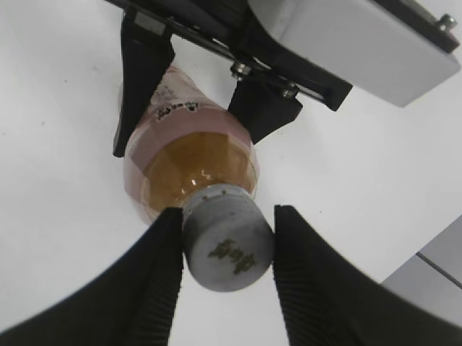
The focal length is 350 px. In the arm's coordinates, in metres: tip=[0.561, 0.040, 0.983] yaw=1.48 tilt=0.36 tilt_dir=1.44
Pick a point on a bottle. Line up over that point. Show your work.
Bottle: pixel (195, 154)
Spot straight below the gripper: (229, 234)
Error right in the picture: about -0.004 m
Error up in the picture: about 0.020 m
Picture right, in the arm's axes = (cos(yaw), sin(yaw)) = (cos(1.48), sin(1.48)) = (0.091, 0.996)
Picture up, in the arm's axes = (-sin(yaw), cos(yaw)) = (-0.996, 0.091)
Move = error right * picture right + error up * picture up = -0.004 * (0.091, 0.996) + 0.020 * (-0.996, 0.091) = (-0.020, -0.002) m
New position = tip + move = (0.561, 0.040) + (-0.020, -0.002) = (0.541, 0.038) m
Distance to move = sqrt((-0.020)^2 + (-0.002)^2) = 0.02010 m
Lined up before the move (within 0.02 m)? 0.02010 >= 0.02, so no
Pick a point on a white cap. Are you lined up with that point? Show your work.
White cap: pixel (229, 249)
Spot straight below the gripper: (229, 234)
Error right in the picture: about -0.005 m
Error up in the picture: about 0.005 m (measured in the arm's xy plane; from this camera angle, the point appears below the landing spot)
Picture right, in the arm's axes = (cos(yaw), sin(yaw)) = (cos(1.48), sin(1.48)) = (0.091, 0.996)
Picture up, in the arm's axes = (-sin(yaw), cos(yaw)) = (-0.996, 0.091)
Move = error right * picture right + error up * picture up = -0.005 * (0.091, 0.996) + 0.005 * (-0.996, 0.091) = (-0.005, -0.005) m
New position = tip + move = (0.561, 0.040) + (-0.005, -0.005) = (0.556, 0.035) m
Distance to move = sqrt((-0.005)^2 + (-0.005)^2) = 0.007 m
Lined up (within 0.02 m)? 0.007 < 0.02, so yes
